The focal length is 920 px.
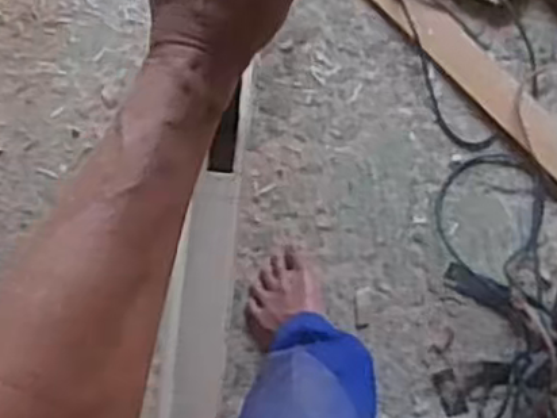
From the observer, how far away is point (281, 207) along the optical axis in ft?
4.403

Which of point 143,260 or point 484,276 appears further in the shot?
point 484,276

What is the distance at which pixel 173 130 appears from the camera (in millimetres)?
406

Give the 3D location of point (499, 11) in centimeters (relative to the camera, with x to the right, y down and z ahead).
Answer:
(31.6, -28.3, 133.6)

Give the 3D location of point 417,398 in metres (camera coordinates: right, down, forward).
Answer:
(0.191, 0.262, 1.318)

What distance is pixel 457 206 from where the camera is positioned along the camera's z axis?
1.327 m

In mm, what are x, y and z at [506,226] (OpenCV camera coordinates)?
(317, 24, 1320)

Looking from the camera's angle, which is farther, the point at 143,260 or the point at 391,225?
the point at 391,225

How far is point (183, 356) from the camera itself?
0.592m

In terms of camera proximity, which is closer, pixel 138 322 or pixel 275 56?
pixel 138 322

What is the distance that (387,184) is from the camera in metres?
1.343

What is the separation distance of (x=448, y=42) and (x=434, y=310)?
381mm

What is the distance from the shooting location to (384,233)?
1337 mm

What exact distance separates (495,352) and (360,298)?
0.643 ft

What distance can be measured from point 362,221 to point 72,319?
992 mm

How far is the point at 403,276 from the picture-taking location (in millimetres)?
1331

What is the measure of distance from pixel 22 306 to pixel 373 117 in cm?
101.9

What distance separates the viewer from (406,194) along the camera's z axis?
1.340m

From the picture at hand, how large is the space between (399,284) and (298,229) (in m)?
0.162

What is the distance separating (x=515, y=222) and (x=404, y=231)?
0.501ft

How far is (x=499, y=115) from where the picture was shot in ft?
4.368
